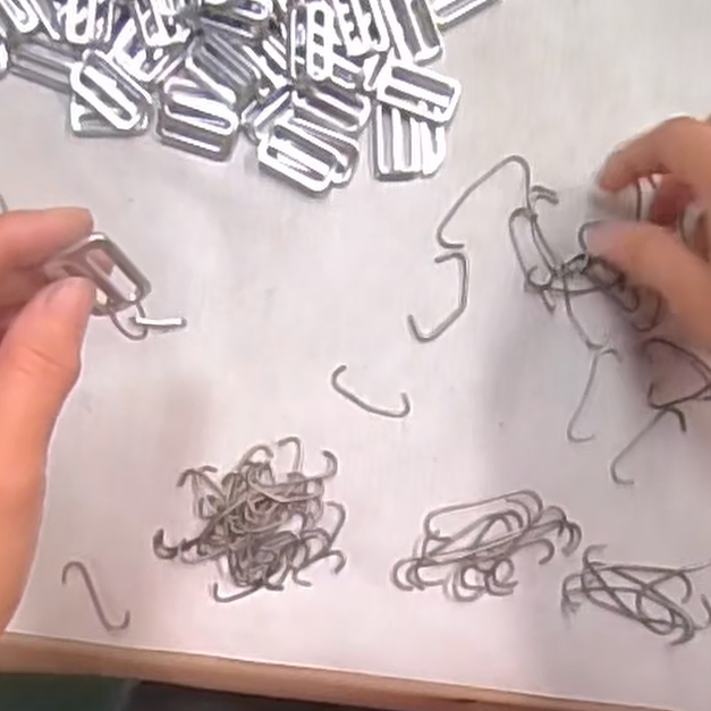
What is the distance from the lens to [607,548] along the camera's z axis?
36.0 cm

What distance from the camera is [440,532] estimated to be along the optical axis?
1.182ft

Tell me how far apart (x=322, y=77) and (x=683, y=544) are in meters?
0.242

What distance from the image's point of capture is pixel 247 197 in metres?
0.376

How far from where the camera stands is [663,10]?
385 mm

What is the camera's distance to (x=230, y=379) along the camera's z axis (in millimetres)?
368

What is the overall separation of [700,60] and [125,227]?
0.250 meters

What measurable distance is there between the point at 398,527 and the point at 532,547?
0.183 feet

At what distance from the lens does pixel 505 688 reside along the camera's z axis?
13.88 inches

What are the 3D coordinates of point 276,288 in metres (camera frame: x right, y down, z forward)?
(-0.034, -0.028, 0.372)

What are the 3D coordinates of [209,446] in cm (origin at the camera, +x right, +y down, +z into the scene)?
(-6.1, 3.8, 36.3)

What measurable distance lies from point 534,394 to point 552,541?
6.1cm

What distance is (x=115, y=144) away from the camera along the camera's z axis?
37.9cm

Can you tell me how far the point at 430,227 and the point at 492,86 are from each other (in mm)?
65

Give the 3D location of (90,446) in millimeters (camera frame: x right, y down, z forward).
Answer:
(-110, 38, 362)

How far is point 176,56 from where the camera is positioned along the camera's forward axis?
0.379 m

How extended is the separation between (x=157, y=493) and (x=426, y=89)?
0.666 feet

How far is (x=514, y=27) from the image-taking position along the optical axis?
15.16 inches
